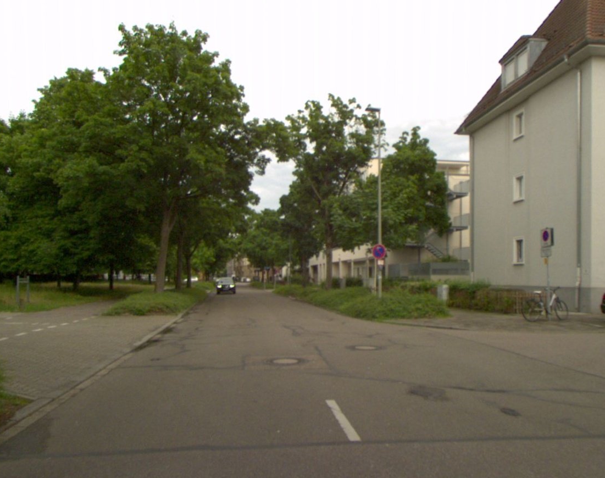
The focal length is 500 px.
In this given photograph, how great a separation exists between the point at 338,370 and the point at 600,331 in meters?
10.4

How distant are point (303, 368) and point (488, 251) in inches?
835

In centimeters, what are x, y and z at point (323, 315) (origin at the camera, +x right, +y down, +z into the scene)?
(90, 331, 2114)

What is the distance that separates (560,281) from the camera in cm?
2082

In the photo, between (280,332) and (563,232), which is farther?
(563,232)

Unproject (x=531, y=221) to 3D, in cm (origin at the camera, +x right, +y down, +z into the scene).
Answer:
(1060, -73, 2321)

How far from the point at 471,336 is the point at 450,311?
8.23m

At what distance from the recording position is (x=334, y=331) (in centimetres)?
1508

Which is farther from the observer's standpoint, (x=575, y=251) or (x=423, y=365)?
(x=575, y=251)

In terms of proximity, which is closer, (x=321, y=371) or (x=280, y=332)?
(x=321, y=371)

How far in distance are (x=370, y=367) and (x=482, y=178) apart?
22.1 m

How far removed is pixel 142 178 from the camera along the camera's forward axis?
999 inches

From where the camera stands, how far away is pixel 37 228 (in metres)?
29.2

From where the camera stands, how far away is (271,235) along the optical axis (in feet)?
238

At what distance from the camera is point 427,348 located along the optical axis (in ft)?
36.5

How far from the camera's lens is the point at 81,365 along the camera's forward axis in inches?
358

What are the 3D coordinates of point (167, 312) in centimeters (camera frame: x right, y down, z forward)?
(-556, 307, 2040)

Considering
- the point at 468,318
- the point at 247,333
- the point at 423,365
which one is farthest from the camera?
the point at 468,318

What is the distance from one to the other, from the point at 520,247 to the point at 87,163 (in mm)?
20147

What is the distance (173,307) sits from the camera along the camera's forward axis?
20847mm

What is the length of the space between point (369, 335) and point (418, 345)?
214 centimetres

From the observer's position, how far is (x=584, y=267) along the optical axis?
19.4 m

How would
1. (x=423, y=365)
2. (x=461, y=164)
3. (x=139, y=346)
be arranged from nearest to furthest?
1. (x=423, y=365)
2. (x=139, y=346)
3. (x=461, y=164)
